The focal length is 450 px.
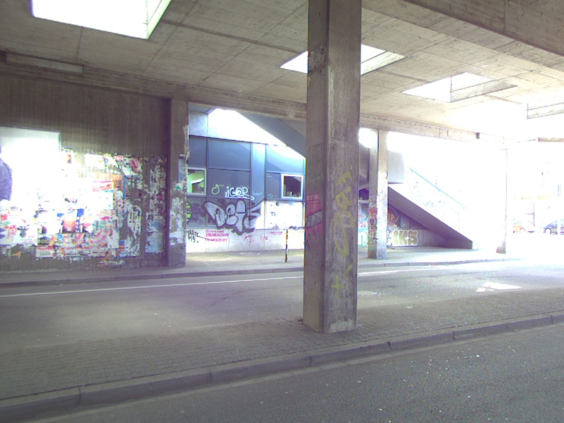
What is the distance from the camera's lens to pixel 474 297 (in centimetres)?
710

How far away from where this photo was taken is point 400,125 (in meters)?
16.2

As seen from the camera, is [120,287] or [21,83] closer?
[120,287]

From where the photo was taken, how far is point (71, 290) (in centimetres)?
891

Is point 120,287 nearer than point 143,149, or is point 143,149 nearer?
point 120,287

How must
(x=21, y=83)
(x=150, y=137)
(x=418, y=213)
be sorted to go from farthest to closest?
(x=418, y=213)
(x=150, y=137)
(x=21, y=83)

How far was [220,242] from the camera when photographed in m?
17.0

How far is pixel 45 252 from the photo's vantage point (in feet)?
37.7

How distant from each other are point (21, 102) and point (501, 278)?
1204 centimetres

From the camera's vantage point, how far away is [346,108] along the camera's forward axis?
17.5 feet

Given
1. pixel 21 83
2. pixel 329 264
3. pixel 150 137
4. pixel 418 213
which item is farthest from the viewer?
pixel 418 213

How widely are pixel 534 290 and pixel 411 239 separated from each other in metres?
13.5

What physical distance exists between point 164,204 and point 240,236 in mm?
5201

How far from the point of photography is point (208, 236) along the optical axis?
16.9 m

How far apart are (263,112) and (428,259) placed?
7431 mm

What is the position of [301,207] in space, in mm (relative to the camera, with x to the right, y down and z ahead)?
(248, -49, 5523)

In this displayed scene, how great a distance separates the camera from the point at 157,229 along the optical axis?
497 inches

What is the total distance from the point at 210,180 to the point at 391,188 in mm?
7386

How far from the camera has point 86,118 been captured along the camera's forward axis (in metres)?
11.9

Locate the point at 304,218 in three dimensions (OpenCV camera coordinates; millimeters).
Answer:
(279, 84, 5469)

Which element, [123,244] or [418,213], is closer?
[123,244]

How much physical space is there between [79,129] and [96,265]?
3320 millimetres

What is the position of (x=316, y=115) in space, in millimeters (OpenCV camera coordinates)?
(417, -1082, 5269)
